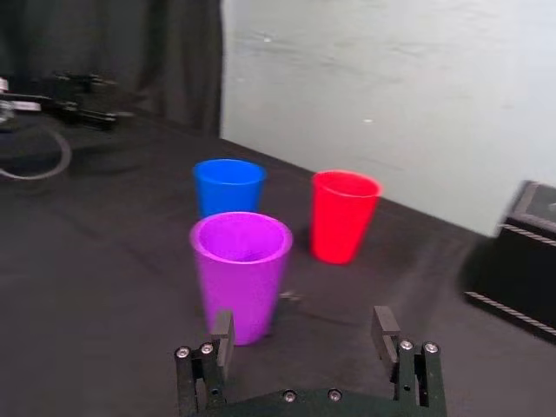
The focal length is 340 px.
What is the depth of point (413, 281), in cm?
34.2
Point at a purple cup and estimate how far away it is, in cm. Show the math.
Pixel: (241, 274)
Endpoints: (196, 266), (279, 287)
Size in pixels = sqrt((279 - 196)^2 + (287 - 266)^2) = 86 px
Actual size: about 5.6 cm
Depth = focal length * actual size / size in pixels = 340 * 5.6 / 86 = 22.1 cm
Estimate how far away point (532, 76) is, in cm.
59.3
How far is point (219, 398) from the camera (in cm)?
13.6
